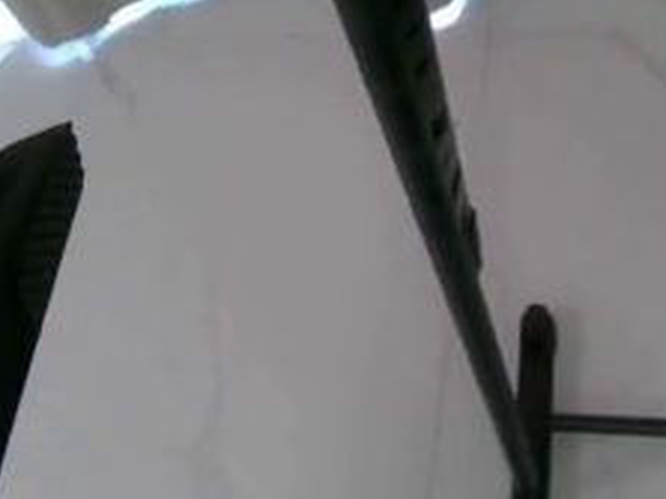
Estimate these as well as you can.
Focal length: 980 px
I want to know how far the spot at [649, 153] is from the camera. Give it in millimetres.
The spot at [649, 153] sits about 1091 millimetres away.

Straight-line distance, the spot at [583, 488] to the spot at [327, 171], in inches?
Just about 18.0 inches.

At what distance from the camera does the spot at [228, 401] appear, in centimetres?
The camera is 107.4 centimetres from the spot at [228, 401].

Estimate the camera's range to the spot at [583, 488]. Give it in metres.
Its depth is about 0.982 metres.

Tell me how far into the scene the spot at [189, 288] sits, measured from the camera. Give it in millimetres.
1136 millimetres or so.

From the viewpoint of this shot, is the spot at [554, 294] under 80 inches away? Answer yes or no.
yes

